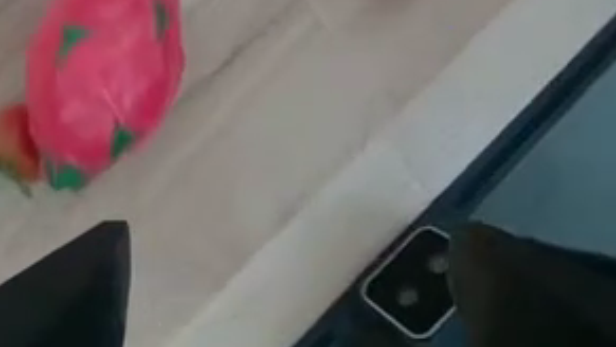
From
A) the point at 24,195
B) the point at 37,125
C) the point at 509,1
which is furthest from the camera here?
the point at 509,1

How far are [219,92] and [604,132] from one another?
0.20 m

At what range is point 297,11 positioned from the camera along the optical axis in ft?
0.86

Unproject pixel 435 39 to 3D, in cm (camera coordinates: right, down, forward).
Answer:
(5.3, -5.7, 29.4)

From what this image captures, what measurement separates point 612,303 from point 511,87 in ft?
0.82

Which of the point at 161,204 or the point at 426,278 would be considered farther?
the point at 426,278

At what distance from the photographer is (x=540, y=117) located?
331mm

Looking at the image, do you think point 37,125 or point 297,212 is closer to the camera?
point 37,125

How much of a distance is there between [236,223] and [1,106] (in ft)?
0.32

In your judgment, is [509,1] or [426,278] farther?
[509,1]

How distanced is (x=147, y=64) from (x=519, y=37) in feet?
0.61

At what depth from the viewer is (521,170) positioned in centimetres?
33.3

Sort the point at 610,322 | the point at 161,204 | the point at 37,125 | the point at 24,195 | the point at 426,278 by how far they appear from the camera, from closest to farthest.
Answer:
1. the point at 610,322
2. the point at 37,125
3. the point at 24,195
4. the point at 161,204
5. the point at 426,278

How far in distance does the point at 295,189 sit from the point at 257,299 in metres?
0.05

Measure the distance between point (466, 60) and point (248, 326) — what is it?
14.7 cm

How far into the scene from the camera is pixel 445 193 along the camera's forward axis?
1.033 feet

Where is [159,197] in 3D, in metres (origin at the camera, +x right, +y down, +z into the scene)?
(-0.056, 0.009, 0.253)

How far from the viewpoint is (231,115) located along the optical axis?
0.850 feet

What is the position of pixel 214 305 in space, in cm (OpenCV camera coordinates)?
(-3.8, 5.2, 27.4)

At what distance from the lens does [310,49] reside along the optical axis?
26.8 cm

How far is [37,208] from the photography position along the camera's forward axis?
9.15 inches

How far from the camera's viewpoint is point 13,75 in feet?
0.72

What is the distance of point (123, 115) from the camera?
0.640 ft
